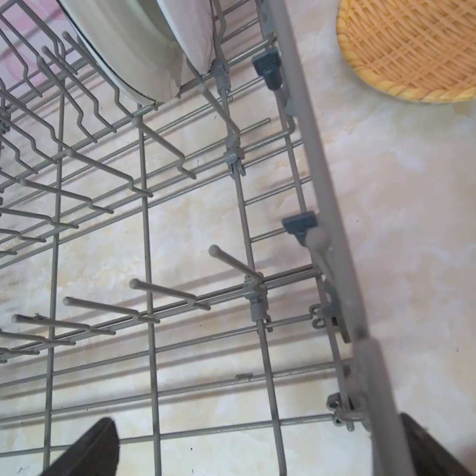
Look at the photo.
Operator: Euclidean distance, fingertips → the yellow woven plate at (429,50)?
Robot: Roughly 0.272 m
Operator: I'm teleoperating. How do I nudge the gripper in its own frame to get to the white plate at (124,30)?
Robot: 0.067 m to the left / 0.123 m up / 0.141 m forward
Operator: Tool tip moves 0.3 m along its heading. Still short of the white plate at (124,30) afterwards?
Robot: No
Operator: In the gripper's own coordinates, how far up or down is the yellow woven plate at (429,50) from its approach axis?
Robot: 0.123 m up
